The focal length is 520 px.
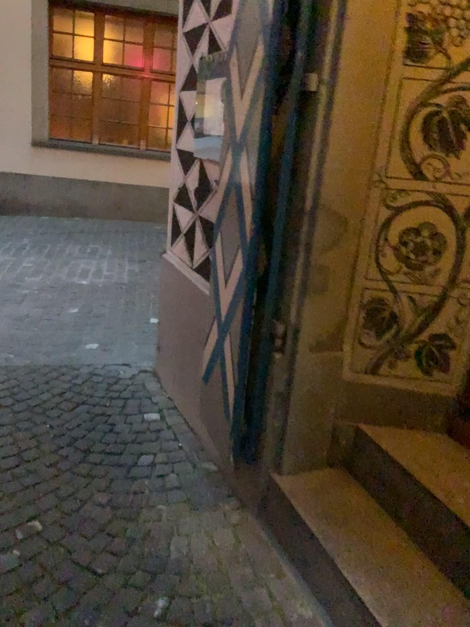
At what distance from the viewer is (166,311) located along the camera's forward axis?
2.86 meters

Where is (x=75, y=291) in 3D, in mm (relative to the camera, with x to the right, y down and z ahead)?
(-1366, -131, 4496)

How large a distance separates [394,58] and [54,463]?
6.35 ft

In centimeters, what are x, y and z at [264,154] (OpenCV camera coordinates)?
(9, -46, 158)

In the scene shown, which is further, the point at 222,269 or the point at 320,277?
the point at 222,269

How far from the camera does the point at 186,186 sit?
102 inches

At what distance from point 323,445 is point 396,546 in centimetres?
41

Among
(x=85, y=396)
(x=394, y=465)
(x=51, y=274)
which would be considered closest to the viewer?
(x=394, y=465)

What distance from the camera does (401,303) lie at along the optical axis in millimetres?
1688

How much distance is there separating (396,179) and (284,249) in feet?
1.32

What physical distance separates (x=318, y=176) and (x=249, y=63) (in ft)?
1.32

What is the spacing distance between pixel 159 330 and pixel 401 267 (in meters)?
1.62

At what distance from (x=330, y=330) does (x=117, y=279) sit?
3.51 m

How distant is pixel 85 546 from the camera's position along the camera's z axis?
1725 mm

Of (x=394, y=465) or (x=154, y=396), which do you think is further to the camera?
(x=154, y=396)

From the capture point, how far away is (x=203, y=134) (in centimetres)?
229

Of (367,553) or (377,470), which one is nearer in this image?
(367,553)

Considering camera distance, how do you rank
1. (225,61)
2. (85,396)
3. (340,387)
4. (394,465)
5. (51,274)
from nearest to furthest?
(394,465), (340,387), (225,61), (85,396), (51,274)

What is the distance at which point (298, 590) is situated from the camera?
1557 mm

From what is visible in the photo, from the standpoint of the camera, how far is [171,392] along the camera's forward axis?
2.76m

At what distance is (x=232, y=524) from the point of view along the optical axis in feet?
5.99

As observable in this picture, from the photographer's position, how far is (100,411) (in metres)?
2.61

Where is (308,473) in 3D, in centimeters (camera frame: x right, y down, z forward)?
(26, 59, 184)
